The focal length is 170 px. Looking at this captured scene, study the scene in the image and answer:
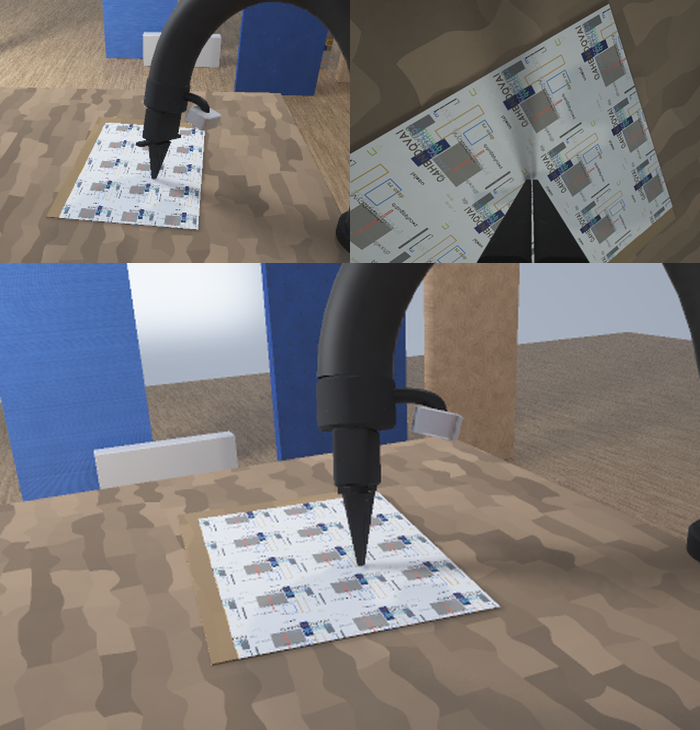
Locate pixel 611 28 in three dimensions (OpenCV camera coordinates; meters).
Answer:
(0.063, -0.074, 0.121)

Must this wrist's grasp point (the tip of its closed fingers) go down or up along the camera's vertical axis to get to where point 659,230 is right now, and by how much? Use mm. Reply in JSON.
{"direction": "down", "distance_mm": 70}

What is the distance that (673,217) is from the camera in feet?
0.613

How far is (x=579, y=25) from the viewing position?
0.114 m

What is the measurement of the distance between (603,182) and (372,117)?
17.2 centimetres

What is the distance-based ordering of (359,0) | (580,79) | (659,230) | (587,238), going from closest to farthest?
(359,0) → (580,79) → (587,238) → (659,230)

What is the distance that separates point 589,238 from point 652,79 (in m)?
0.153

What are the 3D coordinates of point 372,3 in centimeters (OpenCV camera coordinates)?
(-7.7, -6.4, 8.4)

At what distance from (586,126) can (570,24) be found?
0.073 metres

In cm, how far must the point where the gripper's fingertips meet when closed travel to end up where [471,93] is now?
7.6

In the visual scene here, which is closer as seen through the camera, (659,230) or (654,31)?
(654,31)

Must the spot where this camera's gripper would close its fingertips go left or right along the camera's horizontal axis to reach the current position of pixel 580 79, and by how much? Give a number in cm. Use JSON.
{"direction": "right", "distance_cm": 3.6}

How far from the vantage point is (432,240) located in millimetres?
114

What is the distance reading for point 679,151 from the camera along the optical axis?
17.1 centimetres

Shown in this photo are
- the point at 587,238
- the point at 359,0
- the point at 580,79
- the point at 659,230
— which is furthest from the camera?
the point at 659,230

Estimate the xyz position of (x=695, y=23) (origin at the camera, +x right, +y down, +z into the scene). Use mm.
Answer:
(148, -94, 145)

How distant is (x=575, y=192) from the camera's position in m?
0.141

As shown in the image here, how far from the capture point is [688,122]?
0.166 meters

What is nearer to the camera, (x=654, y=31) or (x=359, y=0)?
(x=359, y=0)

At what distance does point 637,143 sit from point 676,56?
8.3cm

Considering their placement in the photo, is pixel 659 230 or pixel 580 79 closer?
pixel 580 79

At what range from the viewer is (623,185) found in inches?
6.12

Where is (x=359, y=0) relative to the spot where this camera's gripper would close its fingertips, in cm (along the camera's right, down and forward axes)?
(-8.7, -10.2, -4.3)

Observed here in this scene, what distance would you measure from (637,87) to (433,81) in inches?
6.07

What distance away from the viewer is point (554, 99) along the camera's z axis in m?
0.120

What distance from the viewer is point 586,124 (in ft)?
0.430

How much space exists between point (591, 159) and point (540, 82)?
0.249ft
